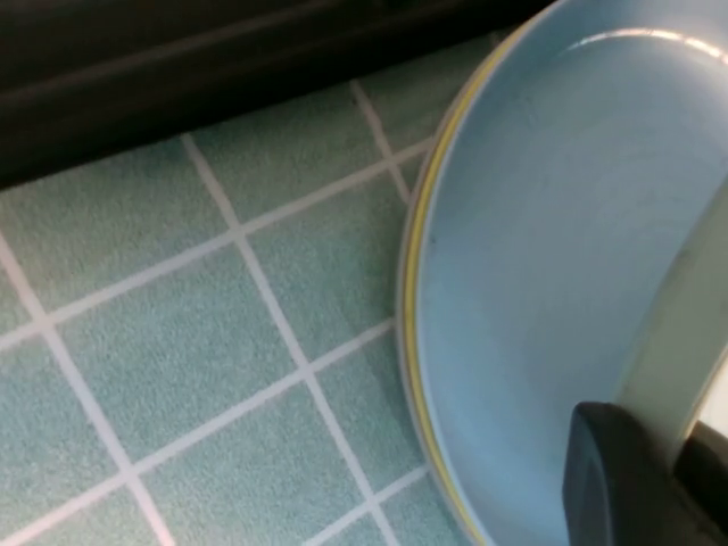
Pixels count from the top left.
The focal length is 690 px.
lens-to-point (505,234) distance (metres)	0.224
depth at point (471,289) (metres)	0.218
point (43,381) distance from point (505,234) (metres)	0.142
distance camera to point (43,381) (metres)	0.180
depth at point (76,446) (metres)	0.181
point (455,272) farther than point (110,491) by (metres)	0.031
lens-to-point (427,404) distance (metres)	0.194
